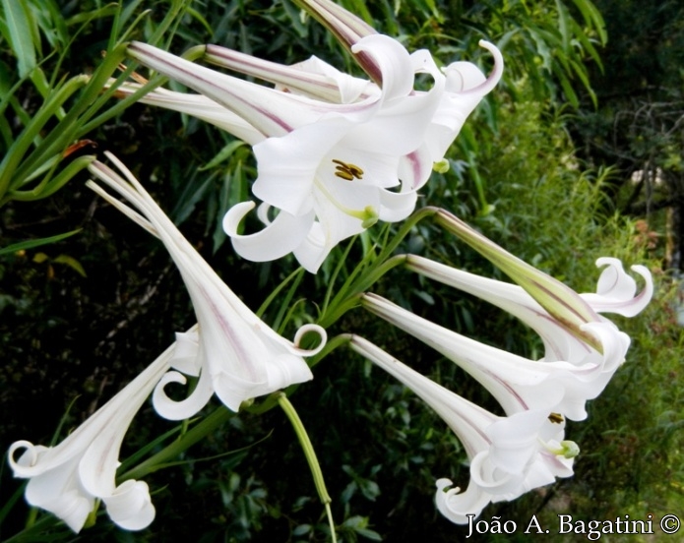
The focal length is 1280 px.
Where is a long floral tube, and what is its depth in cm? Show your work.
Position in the image: (218, 319)
Edges: (108, 153), (260, 393)
Apparent span = √((260 - 108)² + (393 - 153)²) = 284 px
Physical span ≈ 14.0 cm
Depth = focal length · physical span / apparent span = 1280 · 14.0 / 284 = 63.1 cm
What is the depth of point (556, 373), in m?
0.685
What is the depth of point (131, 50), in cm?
58.1
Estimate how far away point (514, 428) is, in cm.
67.6
